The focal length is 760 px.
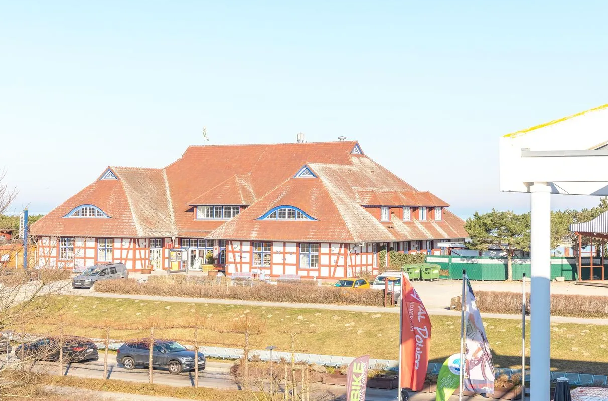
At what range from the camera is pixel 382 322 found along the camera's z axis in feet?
113

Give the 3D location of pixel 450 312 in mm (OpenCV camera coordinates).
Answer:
(6921, 5296, 35702)

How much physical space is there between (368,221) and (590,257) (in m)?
15.7

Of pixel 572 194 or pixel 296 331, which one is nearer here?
pixel 572 194

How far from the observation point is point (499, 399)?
25.0 metres

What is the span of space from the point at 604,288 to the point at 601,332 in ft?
49.4

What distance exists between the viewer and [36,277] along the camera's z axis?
2181cm

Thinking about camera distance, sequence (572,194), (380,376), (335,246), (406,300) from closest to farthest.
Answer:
(572,194), (406,300), (380,376), (335,246)

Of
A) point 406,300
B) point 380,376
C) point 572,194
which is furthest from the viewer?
point 380,376

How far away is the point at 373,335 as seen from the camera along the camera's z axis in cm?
3310

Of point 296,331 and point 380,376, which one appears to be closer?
point 380,376

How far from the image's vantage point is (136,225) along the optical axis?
5356 cm

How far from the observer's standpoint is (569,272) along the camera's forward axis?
5033cm

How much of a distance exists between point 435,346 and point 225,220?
28.0m

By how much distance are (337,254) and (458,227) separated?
19.1 m

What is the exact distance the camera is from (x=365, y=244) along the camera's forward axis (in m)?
50.1

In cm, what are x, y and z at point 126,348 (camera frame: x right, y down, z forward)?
(-718, 601, 3093)

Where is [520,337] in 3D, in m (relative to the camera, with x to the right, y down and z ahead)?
(9.01, 5.69, 31.40)

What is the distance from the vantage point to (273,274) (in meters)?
49.6

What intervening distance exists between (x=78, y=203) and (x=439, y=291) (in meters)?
27.6

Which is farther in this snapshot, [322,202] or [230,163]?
[230,163]

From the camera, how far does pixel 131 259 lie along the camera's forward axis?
176ft

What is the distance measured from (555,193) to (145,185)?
51.9 m
